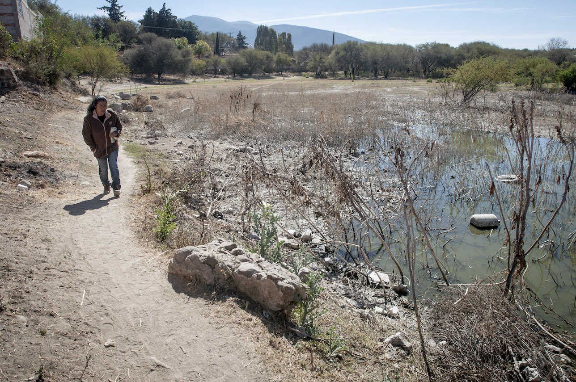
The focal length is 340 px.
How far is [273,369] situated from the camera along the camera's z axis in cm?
295

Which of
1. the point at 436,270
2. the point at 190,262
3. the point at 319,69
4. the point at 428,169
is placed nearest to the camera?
the point at 190,262

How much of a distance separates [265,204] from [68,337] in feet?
13.7

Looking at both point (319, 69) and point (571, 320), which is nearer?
point (571, 320)

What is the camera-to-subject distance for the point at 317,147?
242 inches

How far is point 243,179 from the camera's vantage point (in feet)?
22.0

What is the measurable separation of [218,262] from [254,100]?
1658 centimetres

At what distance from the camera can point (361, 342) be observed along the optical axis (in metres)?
3.68

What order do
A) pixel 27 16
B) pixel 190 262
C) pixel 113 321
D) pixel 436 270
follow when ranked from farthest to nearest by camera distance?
1. pixel 27 16
2. pixel 436 270
3. pixel 190 262
4. pixel 113 321

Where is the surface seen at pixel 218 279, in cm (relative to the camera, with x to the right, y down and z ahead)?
(-80, 101, 386)

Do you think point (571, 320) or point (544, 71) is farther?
point (544, 71)

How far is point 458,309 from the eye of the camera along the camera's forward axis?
3.86 meters

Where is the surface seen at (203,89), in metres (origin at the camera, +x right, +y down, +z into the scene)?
(-8.06, -9.75, 32.31)

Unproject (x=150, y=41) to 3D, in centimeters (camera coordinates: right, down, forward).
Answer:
(-1906, -2083, 4700)

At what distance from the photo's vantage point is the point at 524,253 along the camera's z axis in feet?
12.1

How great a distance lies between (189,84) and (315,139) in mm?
36526

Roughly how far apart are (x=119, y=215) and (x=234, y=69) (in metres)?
57.5

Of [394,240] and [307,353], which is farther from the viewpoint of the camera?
[394,240]

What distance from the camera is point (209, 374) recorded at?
279cm

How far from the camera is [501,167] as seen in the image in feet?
34.8

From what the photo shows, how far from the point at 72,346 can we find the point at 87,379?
0.37m

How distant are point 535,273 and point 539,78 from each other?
2254cm

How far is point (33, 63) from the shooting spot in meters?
14.4
